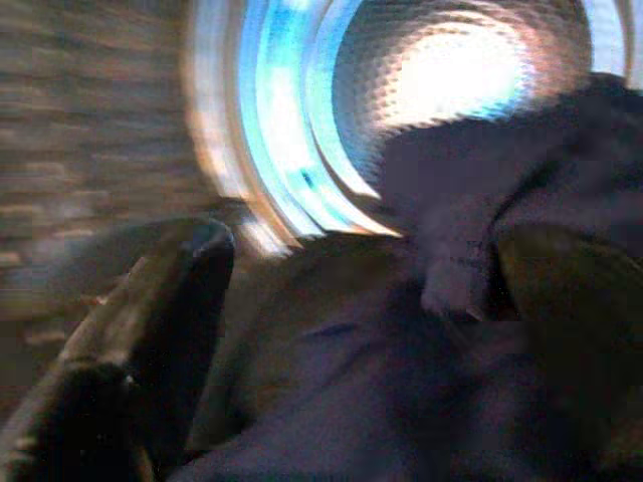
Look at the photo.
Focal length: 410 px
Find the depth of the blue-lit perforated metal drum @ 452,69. It's 47.8 cm away.
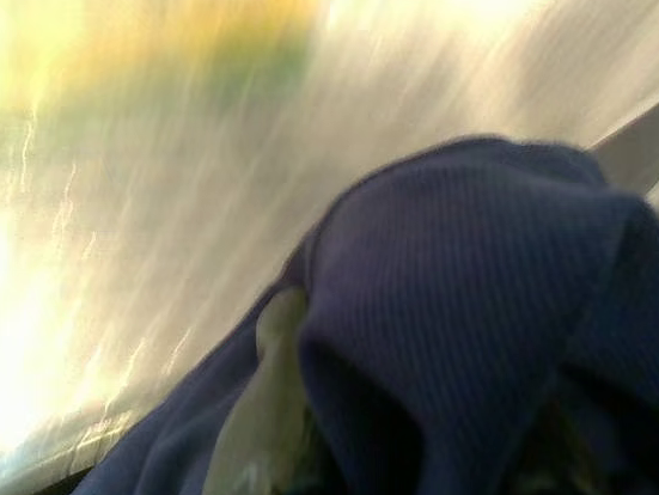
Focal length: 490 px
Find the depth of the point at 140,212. It's 9.6 cm away.
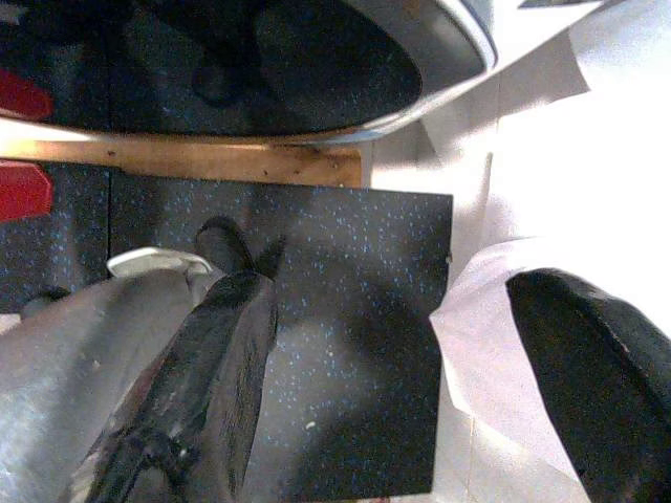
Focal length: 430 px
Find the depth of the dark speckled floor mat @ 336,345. It's 62.1 cm away.
